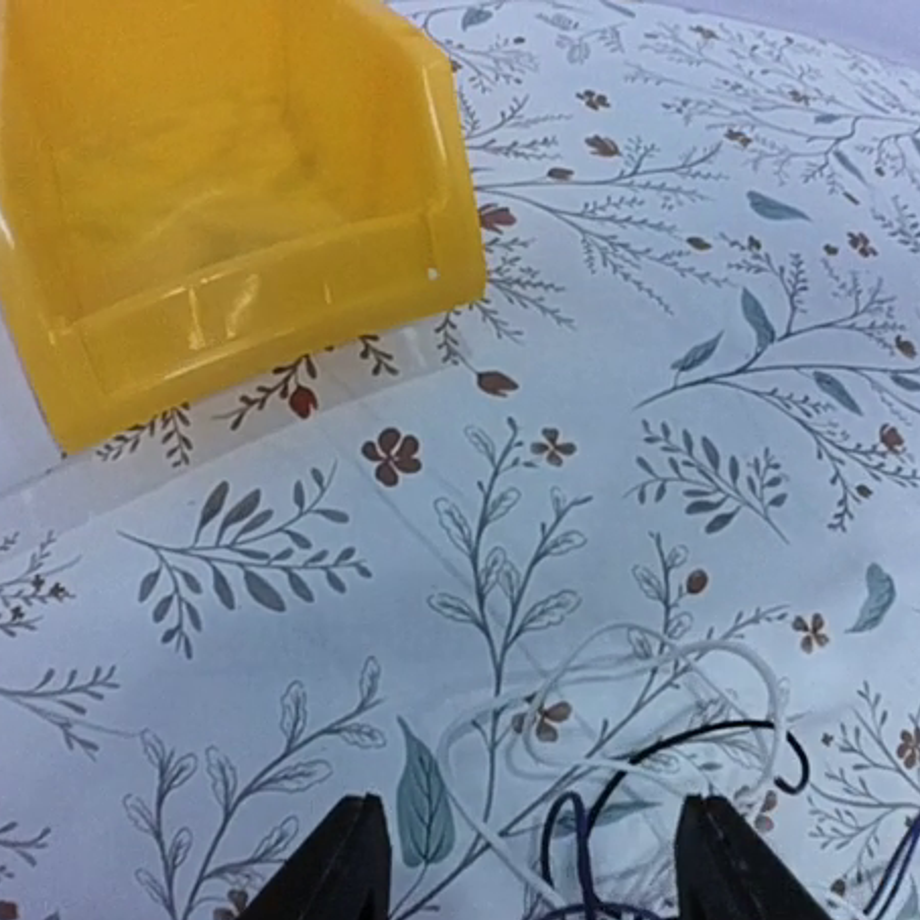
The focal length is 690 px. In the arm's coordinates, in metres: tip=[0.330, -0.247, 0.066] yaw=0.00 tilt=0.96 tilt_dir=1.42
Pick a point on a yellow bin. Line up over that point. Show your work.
Yellow bin: pixel (220, 187)
Going straight down, the gripper lands at: (478, 826)
Error right in the image: about -0.103 m
Error up in the image: about 0.197 m
Image right, in the arm's axes = (cos(yaw), sin(yaw)) = (cos(0.00), sin(0.00)) = (1.000, 0.000)
Image up, in the arm's axes = (-sin(yaw), cos(yaw)) = (0.000, 1.000)
Move = error right * image right + error up * image up = -0.103 * (1.000, 0.000) + 0.197 * (0.000, 1.000) = (-0.103, 0.197) m
New position = tip + move = (0.330, -0.247) + (-0.103, 0.197) = (0.227, -0.050) m
Distance to move = sqrt((-0.103)^2 + 0.197^2) = 0.222 m
Lined up before moving (within 0.02 m)? 0.222 >= 0.02, so no
